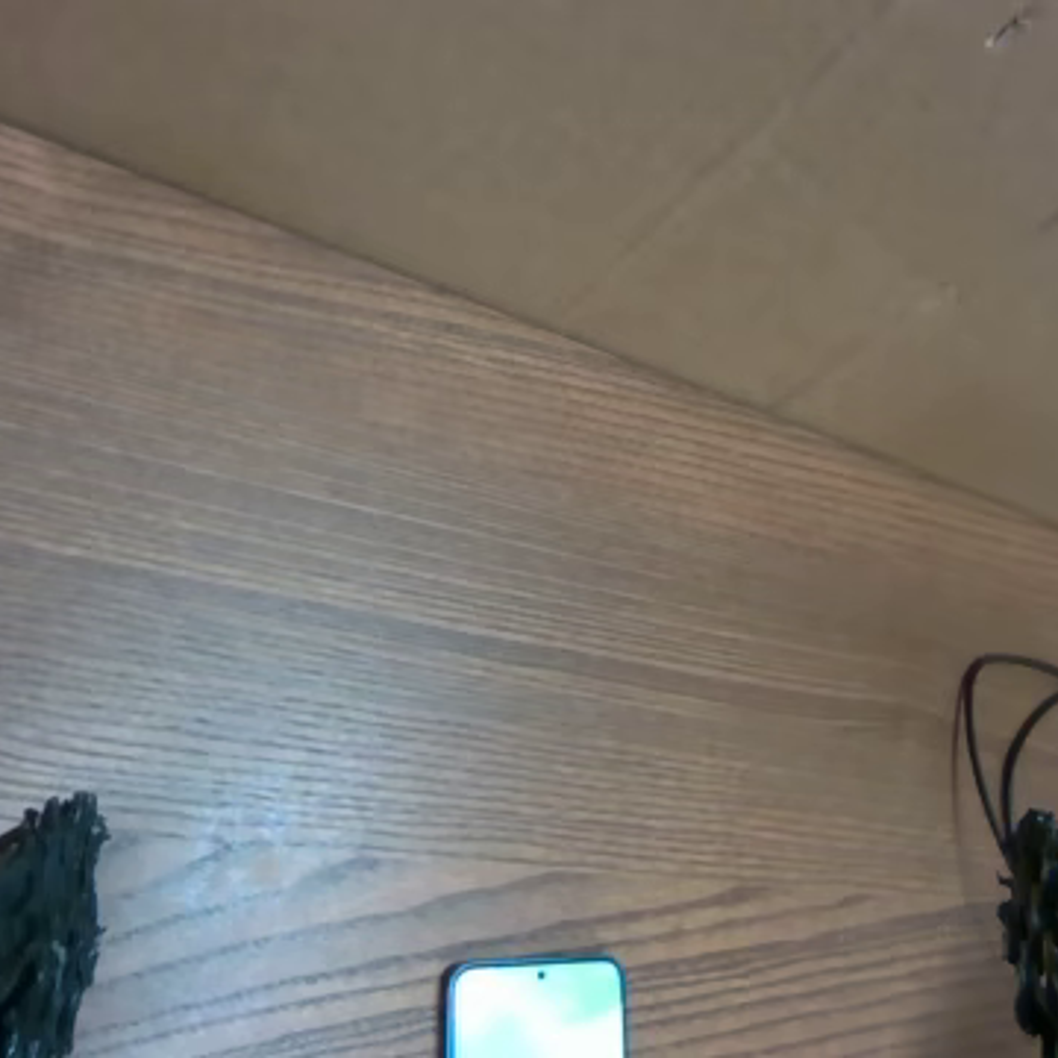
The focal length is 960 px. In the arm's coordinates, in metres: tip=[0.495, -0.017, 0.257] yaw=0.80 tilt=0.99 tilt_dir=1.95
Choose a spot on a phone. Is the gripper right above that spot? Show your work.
Phone: pixel (533, 1009)
Going straight down, the gripper lands at: (116, 915)
Offset right in the picture ~ 0.147 m
Offset up in the picture ~ -0.029 m
Picture right, in the arm's axes = (cos(yaw), sin(yaw)) = (cos(0.80), sin(0.80)) = (0.697, 0.717)
Picture up, in the arm's axes = (-sin(yaw), cos(yaw)) = (-0.717, 0.697)
Move = offset right * picture right + offset up * picture up = 0.147 * (0.697, 0.717) + (-0.029) * (-0.717, 0.697) = (0.123, 0.085) m
New position = tip + move = (0.495, -0.017) + (0.123, 0.085) = (0.618, 0.068) m
Distance to move = sqrt(0.123**2 + 0.085**2) = 0.150 m
Lined up (within 0.02 m)? 0.150 >= 0.02, so no
